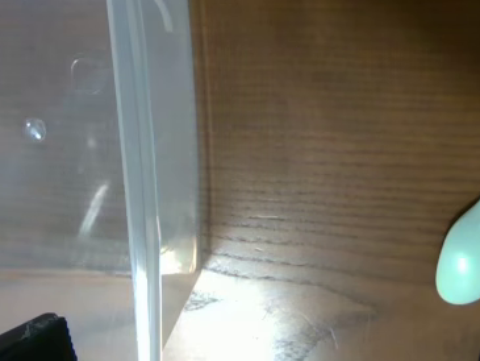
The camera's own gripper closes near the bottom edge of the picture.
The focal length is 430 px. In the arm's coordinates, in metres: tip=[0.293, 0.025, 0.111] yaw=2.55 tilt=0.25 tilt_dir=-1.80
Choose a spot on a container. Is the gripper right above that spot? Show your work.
Container: at (26, 136)
Going straight down, the gripper lands at: (294, 220)
Error right in the picture ~ -0.139 m
Error up in the picture ~ 0.042 m
Picture right, in the arm's axes = (cos(yaw), sin(yaw)) = (cos(2.55), sin(2.55)) = (-0.830, 0.558)
Picture up, in the arm's axes = (-sin(yaw), cos(yaw)) = (-0.558, -0.830)
Move = error right * picture right + error up * picture up = -0.139 * (-0.830, 0.558) + 0.042 * (-0.558, -0.830) = (0.092, -0.112) m
New position = tip + move = (0.293, 0.025) + (0.092, -0.112) = (0.385, -0.087) m
Distance to move = sqrt(0.092**2 + (-0.112)**2) = 0.145 m
Lined up (within 0.02 m)? 0.145 >= 0.02, so no
